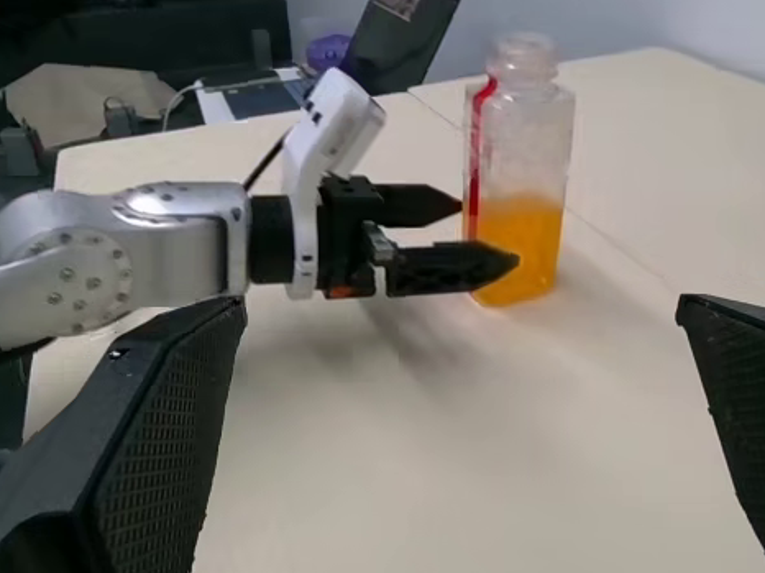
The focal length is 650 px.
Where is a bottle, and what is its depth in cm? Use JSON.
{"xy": [521, 115], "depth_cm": 34.2}
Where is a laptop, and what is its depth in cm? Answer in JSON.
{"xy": [407, 17], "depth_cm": 113.0}
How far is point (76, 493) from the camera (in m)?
0.055
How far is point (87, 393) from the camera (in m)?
0.068
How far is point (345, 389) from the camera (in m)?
0.345
